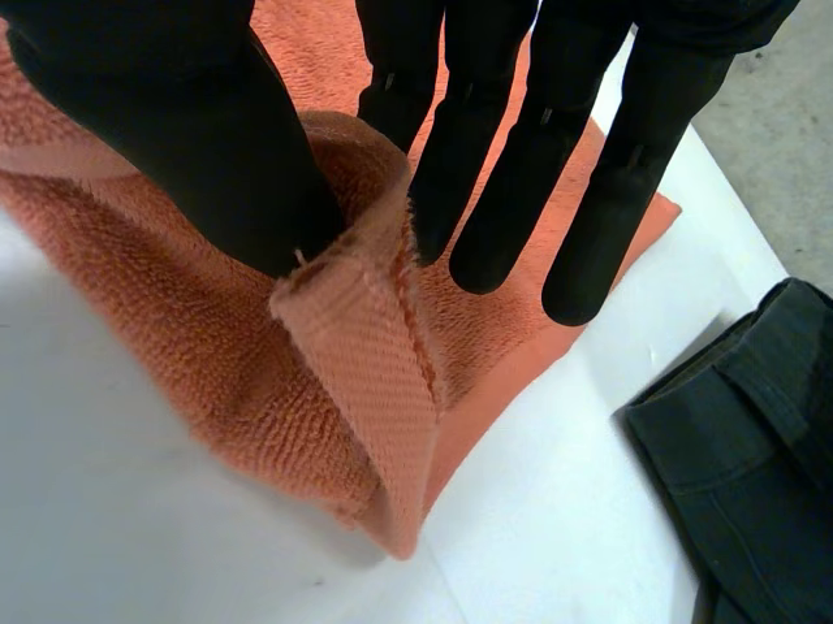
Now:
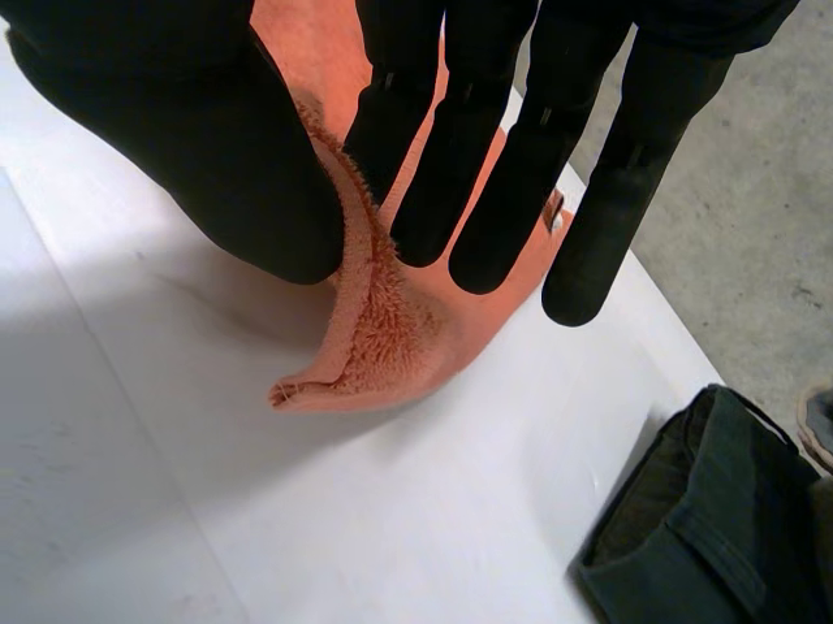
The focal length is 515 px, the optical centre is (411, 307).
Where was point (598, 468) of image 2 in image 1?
[656, 345]
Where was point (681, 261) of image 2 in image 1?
[777, 183]
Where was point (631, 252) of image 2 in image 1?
[722, 173]
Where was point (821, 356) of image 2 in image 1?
out of view
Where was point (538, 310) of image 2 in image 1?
hidden
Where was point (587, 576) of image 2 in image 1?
[631, 413]
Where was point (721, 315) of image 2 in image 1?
[818, 241]
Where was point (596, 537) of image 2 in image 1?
[647, 396]
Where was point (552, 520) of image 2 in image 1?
[604, 372]
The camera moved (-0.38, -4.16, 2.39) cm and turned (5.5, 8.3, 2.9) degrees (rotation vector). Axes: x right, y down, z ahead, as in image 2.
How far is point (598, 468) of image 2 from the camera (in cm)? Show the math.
Match in image 1: (656, 345)
Lens distortion: small
With the camera's turn undone = (656, 345) rotated by (-5.5, -8.3, -2.9) degrees = (575, 382)
Shift in y = 382 - 468 = -86 px
Pixels from centre = 382 - 307 = 75 px
Depth = (focal length * move down - pixels from centre * move ahead) / shift = (515 * (-4.16) - 75 * 2.39) / (-86) = (-2142.4 - 179.25) / (-86) = -2321.65 / (-86) = 27.0 cm
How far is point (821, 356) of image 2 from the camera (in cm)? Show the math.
Match in image 1: out of view, so can't triangulate
Depth ≈ 50.0 cm
